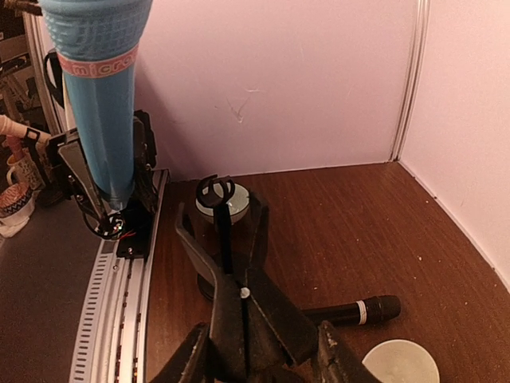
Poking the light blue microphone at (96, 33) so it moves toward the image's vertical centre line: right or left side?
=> Left.
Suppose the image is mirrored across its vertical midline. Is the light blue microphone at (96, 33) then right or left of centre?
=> Right.
